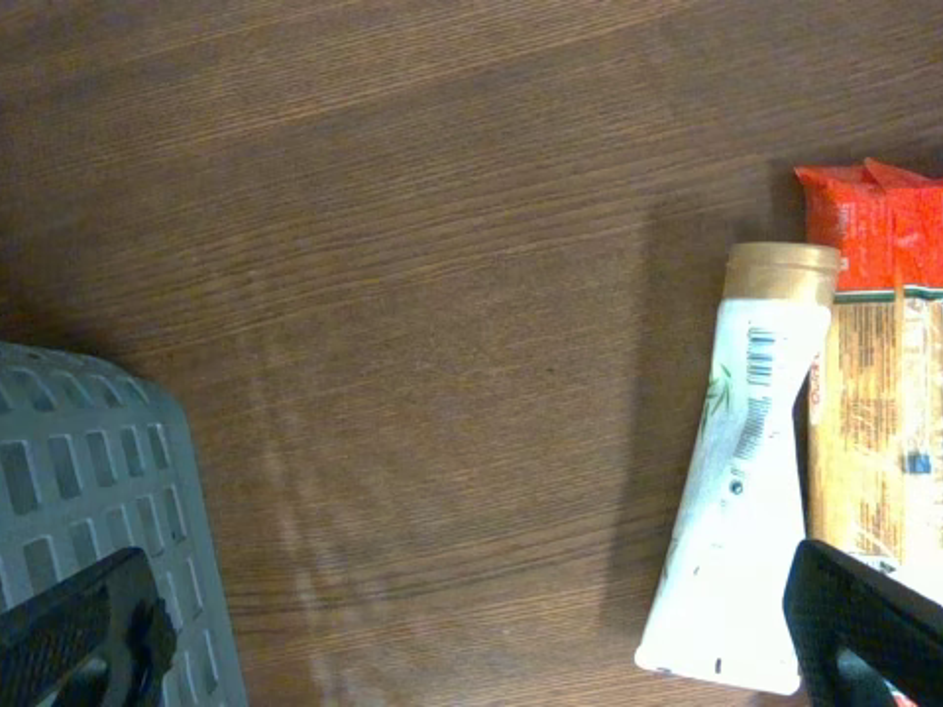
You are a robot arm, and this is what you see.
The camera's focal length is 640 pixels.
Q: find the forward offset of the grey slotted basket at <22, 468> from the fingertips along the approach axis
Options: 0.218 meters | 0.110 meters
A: 0.110 meters
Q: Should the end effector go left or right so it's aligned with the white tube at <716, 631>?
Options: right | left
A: right
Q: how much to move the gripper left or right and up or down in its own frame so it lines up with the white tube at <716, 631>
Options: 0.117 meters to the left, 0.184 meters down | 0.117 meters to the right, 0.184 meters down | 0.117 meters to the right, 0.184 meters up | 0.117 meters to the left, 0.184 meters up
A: 0.117 meters to the right, 0.184 meters down
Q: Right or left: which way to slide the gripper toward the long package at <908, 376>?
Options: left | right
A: right
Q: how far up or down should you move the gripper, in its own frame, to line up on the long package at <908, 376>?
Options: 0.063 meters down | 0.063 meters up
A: 0.063 meters down
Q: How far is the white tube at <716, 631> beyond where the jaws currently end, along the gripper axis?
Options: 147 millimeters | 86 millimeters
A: 147 millimeters
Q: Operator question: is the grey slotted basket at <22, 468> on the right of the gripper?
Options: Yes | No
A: No
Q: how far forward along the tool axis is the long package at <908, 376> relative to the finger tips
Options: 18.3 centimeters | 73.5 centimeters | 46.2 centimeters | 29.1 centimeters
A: 18.3 centimeters
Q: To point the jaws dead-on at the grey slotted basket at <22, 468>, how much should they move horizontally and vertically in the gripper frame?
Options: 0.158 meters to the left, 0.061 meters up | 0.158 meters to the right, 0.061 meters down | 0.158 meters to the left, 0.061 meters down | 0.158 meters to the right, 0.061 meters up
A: 0.158 meters to the left, 0.061 meters down
